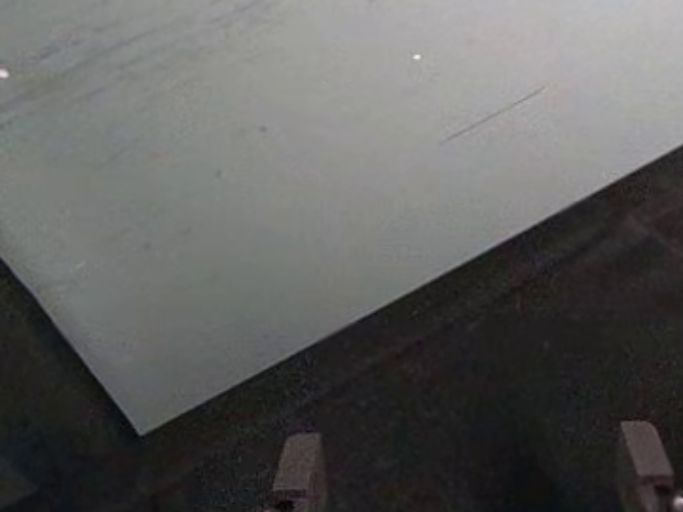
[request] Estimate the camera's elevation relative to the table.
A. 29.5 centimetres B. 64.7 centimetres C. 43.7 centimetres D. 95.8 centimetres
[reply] A
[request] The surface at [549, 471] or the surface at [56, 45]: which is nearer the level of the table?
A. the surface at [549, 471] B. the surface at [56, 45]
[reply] A
